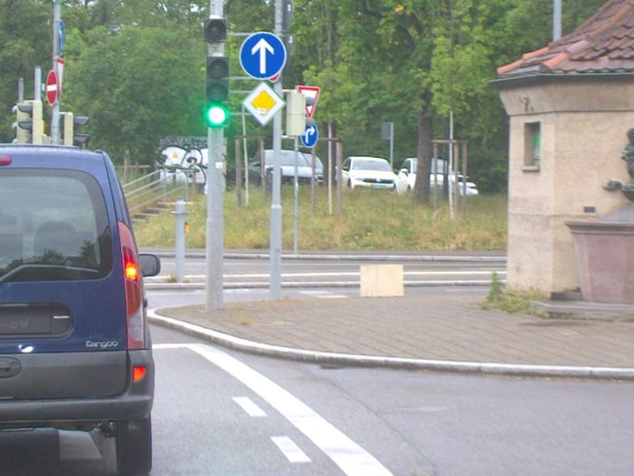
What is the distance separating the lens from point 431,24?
59.2 meters

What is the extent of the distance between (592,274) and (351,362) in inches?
205

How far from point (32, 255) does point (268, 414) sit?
5.22 meters

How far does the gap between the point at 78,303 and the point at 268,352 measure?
10.9 metres

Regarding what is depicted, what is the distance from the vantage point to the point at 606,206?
25.2 metres

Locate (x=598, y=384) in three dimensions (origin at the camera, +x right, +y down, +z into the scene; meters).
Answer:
(2.32, 1.20, 19.04)

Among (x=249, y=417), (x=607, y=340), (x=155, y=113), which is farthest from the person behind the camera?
(x=155, y=113)

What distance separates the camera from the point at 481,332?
23.1 m

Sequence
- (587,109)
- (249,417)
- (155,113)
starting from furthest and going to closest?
(155,113) > (587,109) > (249,417)

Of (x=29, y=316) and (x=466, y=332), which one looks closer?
(x=29, y=316)

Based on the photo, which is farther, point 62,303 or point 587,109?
point 587,109

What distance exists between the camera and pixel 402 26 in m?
60.1

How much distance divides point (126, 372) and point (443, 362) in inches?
355

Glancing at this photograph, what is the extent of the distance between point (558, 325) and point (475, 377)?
3717 mm

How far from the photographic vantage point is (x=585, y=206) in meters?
25.4

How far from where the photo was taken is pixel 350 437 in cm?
1480

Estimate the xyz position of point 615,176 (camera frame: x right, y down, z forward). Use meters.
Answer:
(3.25, -0.66, 25.18)

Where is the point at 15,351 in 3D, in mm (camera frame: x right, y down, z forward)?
(-1504, 560, 11406)

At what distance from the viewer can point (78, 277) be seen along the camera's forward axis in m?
11.4

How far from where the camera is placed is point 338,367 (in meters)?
20.9

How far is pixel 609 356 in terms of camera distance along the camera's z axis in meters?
20.7

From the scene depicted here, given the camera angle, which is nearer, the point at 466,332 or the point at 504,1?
the point at 466,332

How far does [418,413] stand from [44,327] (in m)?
5.41
